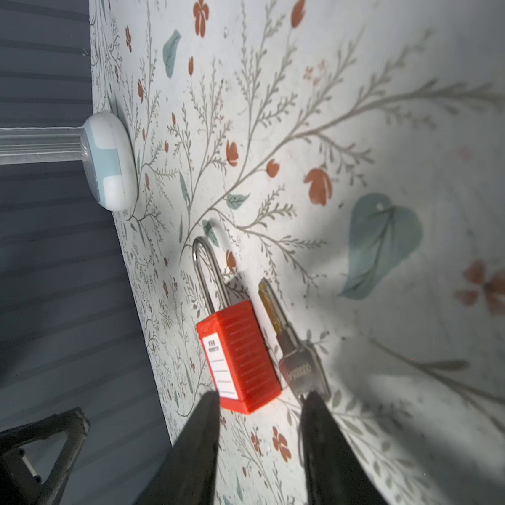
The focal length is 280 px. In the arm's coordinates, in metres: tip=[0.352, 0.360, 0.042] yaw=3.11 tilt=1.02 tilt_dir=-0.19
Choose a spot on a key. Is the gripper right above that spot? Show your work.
Key: pixel (299, 365)
Where the gripper would land: (320, 374)
Error right in the picture: about -0.012 m
Error up in the picture: about -0.004 m
Picture right, in the arm's axes = (cos(yaw), sin(yaw)) = (cos(3.11), sin(3.11)) = (-1.000, 0.032)
Picture up, in the arm's axes = (-sin(yaw), cos(yaw)) = (-0.032, -1.000)
Move = error right * picture right + error up * picture up = -0.012 * (-1.000, 0.032) + (-0.004) * (-0.032, -1.000) = (0.012, 0.004) m
New position = tip + move = (0.352, 0.360) + (0.012, 0.004) = (0.364, 0.364) m
Length of the move = sqrt(0.012^2 + 0.004^2) = 0.013 m
Lined up (within 0.02 m)? 0.013 < 0.02, so yes
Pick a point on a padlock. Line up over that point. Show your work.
Padlock: pixel (229, 332)
Where the gripper would land: (320, 374)
Error right in the picture: about -0.043 m
Error up in the picture: about 0.000 m
Picture right, in the arm's axes = (cos(yaw), sin(yaw)) = (cos(3.11), sin(3.11)) = (-1.000, 0.032)
Picture up, in the arm's axes = (-sin(yaw), cos(yaw)) = (-0.032, -1.000)
Move = error right * picture right + error up * picture up = -0.043 * (-1.000, 0.032) + 0.000 * (-0.032, -1.000) = (0.043, -0.001) m
New position = tip + move = (0.352, 0.360) + (0.043, -0.001) = (0.395, 0.359) m
Length of the move = sqrt(0.043^2 + (-0.001)^2) = 0.043 m
Lined up before the move (within 0.02 m)? 0.043 >= 0.02, so no
